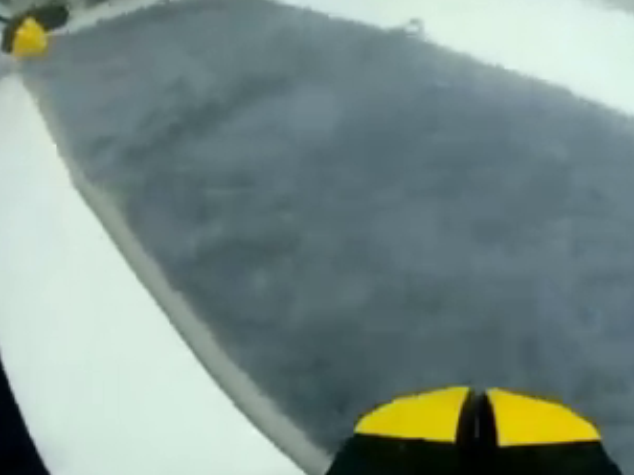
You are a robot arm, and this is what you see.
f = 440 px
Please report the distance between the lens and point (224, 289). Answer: The depth of point (224, 289) is 18 centimetres.
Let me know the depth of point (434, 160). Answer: The camera sees point (434, 160) at a depth of 23 centimetres.
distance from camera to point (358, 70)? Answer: The camera is separated from point (358, 70) by 33 centimetres.
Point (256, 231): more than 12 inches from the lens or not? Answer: No.
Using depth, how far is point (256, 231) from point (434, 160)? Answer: Point (256, 231) and point (434, 160) are 11 centimetres apart.
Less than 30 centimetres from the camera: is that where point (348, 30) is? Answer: No.
